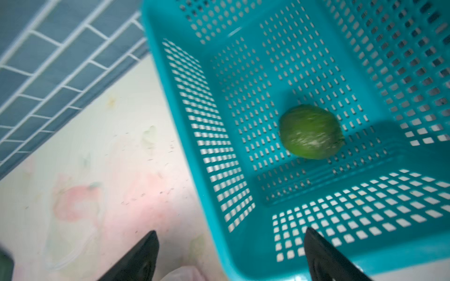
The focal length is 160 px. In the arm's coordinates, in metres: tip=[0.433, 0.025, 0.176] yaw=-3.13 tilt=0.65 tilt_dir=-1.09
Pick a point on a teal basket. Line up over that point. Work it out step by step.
Teal basket: pixel (243, 263)
Where the gripper would land: (261, 191)
Error right in the picture: about -0.007 m
Error up in the picture: about -0.051 m
Picture right, in the arm's axes = (cos(yaw), sin(yaw)) = (cos(-3.13), sin(-3.13)) = (-1.000, -0.012)
Picture up, in the arm's axes = (-sin(yaw), cos(yaw)) = (0.012, -1.000)
Move = error right * picture right + error up * picture up = -0.007 * (-1.000, -0.012) + (-0.051) * (0.012, -1.000) = (0.006, 0.051) m
Goal = tip + move = (0.433, 0.025) + (0.006, 0.051) = (0.439, 0.076) m
Length of the move = sqrt(0.006^2 + 0.051^2) = 0.051 m
Lined up before moving (within 0.02 m)? 0.051 >= 0.02, so no
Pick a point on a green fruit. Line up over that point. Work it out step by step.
Green fruit: pixel (311, 131)
Where the gripper would land: (261, 191)
Error right in the picture: about 0.067 m
Error up in the picture: about 0.075 m
Picture right, in the arm's axes = (cos(yaw), sin(yaw)) = (cos(-3.13), sin(-3.13)) = (-1.000, -0.012)
Picture up, in the arm's axes = (-sin(yaw), cos(yaw)) = (0.012, -1.000)
Move = error right * picture right + error up * picture up = 0.067 * (-1.000, -0.012) + 0.075 * (0.012, -1.000) = (-0.066, -0.076) m
Goal = tip + move = (0.433, 0.025) + (-0.066, -0.076) = (0.367, -0.051) m
Length of the move = sqrt((-0.066)^2 + (-0.076)^2) = 0.101 m
Lined up before moving (within 0.02 m)? 0.101 >= 0.02, so no
